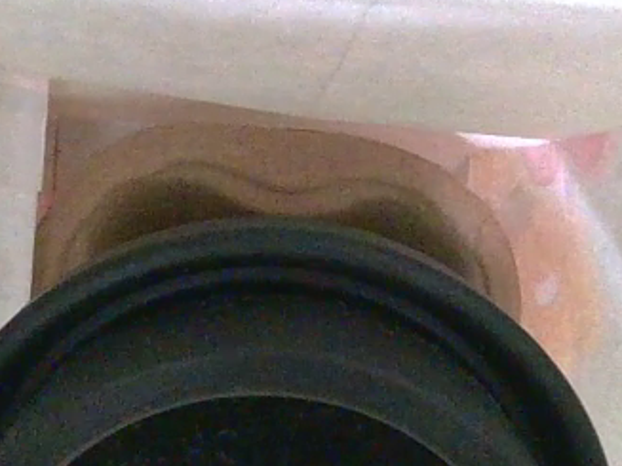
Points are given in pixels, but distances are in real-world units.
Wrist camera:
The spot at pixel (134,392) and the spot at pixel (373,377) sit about 0.027 meters from each other.
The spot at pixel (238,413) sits 0.086 meters from the camera.
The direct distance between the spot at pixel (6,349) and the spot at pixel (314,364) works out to 0.043 meters.
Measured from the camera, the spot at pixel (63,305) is 0.097 meters away.
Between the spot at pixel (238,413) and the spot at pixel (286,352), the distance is 0.010 meters.
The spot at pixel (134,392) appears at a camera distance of 0.081 meters.
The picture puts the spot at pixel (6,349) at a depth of 0.098 meters.
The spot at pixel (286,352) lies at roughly 0.083 meters from the camera.
